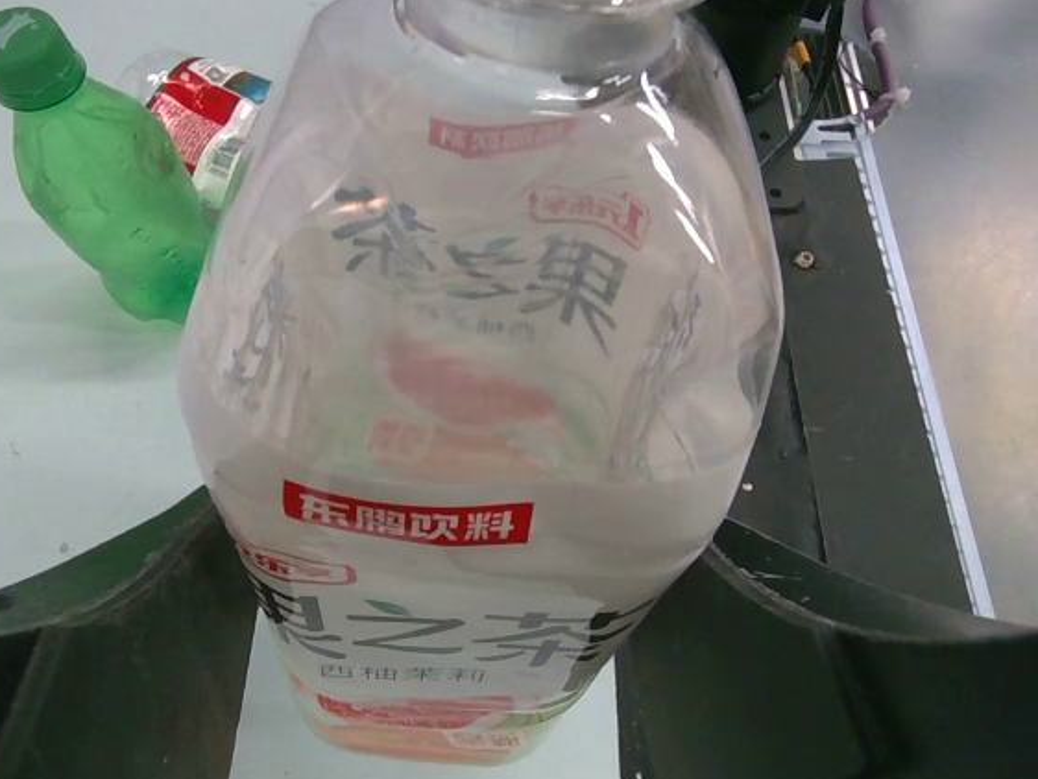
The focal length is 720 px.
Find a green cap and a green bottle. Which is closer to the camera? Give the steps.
Green cap: at (23, 50), depth ~ 23.7 cm
Green bottle: at (104, 176), depth ~ 27.4 cm
Depths: 23.7 < 27.4
Closer to the camera: green cap
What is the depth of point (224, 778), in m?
0.117
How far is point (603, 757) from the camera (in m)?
0.289
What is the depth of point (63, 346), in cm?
37.1
